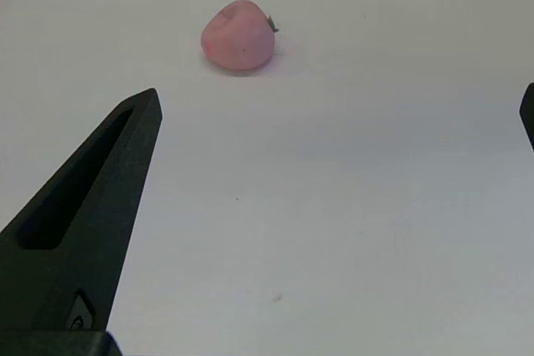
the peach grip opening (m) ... 0.061
